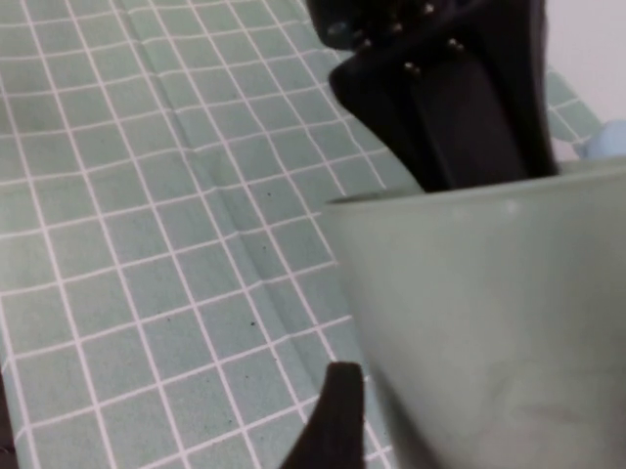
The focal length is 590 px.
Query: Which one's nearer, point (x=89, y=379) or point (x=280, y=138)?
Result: Point (x=89, y=379).
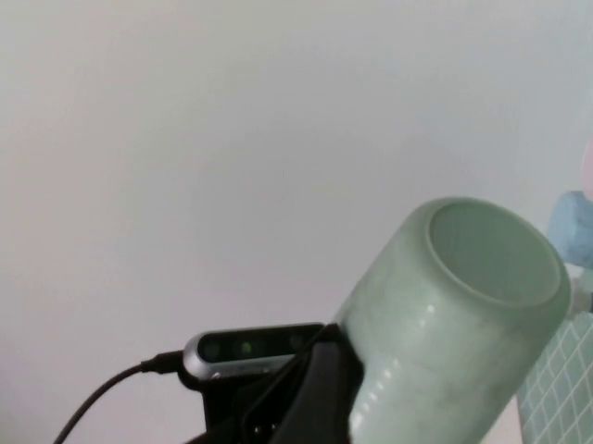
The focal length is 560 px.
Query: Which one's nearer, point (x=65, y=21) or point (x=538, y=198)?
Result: Point (x=65, y=21).
